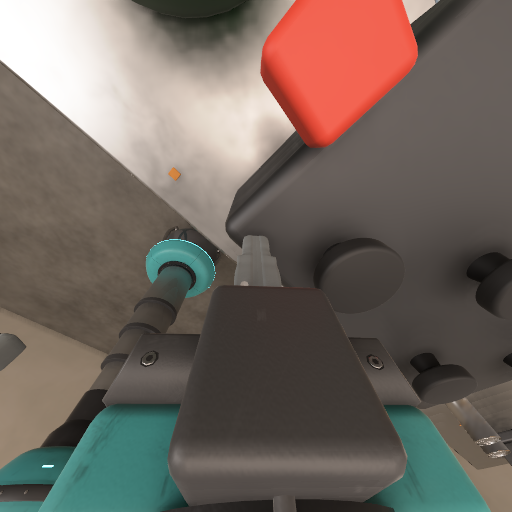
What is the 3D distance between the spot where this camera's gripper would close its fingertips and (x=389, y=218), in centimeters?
12.6

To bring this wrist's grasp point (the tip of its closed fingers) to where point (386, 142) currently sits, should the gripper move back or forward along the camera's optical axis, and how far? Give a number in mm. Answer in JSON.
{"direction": "back", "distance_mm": 28}

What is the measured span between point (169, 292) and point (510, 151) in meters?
0.860

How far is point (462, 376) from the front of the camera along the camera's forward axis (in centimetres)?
22.9

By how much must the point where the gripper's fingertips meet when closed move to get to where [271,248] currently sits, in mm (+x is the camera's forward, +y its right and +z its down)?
(14, 16, 4)

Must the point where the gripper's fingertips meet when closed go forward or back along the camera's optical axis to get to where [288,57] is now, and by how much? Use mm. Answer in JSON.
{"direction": "back", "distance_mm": 81}

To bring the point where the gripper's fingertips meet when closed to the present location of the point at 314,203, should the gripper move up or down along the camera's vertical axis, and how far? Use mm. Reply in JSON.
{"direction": "up", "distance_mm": 35}

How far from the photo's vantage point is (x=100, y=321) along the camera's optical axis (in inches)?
65.31

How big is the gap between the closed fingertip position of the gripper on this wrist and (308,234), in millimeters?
52

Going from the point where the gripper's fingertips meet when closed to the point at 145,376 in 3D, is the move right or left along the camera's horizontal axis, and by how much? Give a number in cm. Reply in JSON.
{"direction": "left", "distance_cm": 2.9}

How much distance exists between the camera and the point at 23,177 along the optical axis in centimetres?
107.1

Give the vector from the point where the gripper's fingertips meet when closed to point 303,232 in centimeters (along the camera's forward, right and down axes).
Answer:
(0.6, 4.6, -1.1)

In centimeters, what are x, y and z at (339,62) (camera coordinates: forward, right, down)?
(8.9, 4.0, -9.3)

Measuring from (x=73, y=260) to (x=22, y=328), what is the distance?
0.898 meters

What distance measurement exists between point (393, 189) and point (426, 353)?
0.270 metres

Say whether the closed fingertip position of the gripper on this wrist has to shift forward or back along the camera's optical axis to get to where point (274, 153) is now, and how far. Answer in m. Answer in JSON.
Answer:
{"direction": "forward", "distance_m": 0.104}

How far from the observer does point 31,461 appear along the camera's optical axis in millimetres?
330

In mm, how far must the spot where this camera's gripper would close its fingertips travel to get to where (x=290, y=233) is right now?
36

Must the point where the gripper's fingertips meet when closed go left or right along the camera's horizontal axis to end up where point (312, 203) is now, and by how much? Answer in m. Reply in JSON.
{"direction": "right", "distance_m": 0.050}

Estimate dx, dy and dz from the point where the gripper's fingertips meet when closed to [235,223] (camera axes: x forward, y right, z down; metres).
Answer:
(0.003, -0.018, -0.019)
